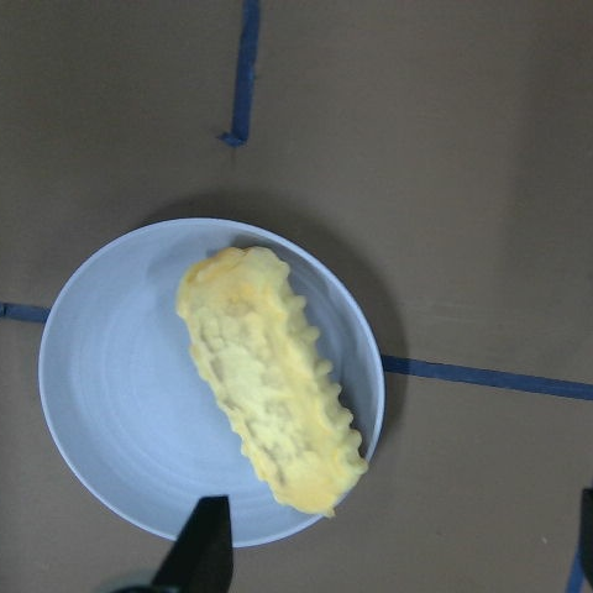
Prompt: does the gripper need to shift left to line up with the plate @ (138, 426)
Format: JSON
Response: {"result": true}

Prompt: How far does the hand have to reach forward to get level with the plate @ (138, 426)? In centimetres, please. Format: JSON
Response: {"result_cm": 19.2}

